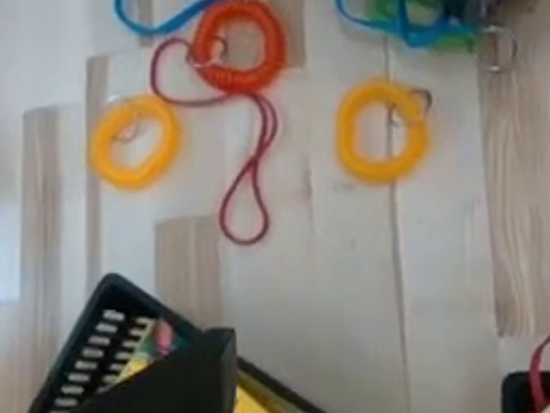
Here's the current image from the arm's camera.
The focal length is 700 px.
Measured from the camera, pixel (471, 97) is 33.6 cm away.
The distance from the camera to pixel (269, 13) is 37.9 cm.
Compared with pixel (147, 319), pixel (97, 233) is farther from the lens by 5.3 cm.
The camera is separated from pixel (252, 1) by 38.3 cm.
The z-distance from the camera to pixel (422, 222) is 33.5 cm.
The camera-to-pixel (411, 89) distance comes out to 34.7 cm.
